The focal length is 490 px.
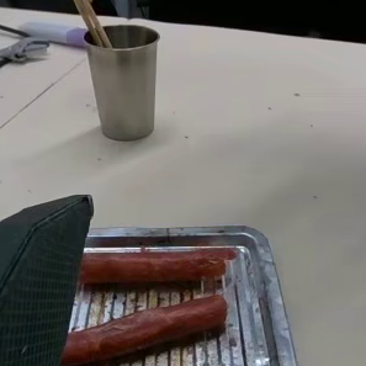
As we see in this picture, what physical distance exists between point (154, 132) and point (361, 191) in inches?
7.32

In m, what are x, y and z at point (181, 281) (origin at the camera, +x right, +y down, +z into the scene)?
(-0.001, 0.055, 0.273)

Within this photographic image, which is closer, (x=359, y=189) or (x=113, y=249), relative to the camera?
(x=113, y=249)

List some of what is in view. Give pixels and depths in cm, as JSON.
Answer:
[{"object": "tray", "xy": [266, 319], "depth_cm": 25.1}]

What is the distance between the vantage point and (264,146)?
16.49 inches

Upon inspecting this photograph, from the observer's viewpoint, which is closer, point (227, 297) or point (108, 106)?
point (227, 297)

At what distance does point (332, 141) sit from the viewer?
16.85 inches

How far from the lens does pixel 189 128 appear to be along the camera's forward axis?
44.4 cm

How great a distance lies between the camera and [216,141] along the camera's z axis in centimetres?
42.5

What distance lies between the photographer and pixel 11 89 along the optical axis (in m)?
0.510

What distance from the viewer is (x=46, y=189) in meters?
0.366

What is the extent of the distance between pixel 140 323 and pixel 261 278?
0.080 m

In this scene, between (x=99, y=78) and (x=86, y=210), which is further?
(x=99, y=78)

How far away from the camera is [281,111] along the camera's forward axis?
0.472 meters

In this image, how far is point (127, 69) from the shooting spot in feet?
1.286

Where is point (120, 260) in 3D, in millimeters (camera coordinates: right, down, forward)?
(-34, 43, 271)

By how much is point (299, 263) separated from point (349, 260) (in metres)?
0.033

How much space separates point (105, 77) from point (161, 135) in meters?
0.071
